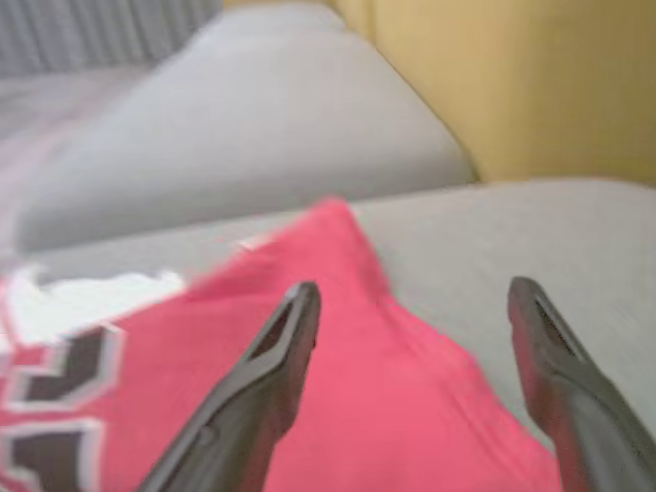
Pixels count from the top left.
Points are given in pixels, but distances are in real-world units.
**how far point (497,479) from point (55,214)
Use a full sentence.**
The direct distance between point (497,479) and point (55,214) works out to 56.6 centimetres.

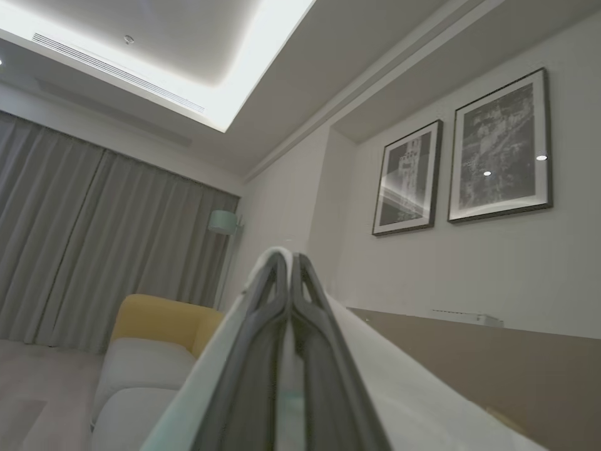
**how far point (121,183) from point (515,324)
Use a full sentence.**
The direct distance between point (121,183) and point (515,324) works out to 348.8 centimetres.

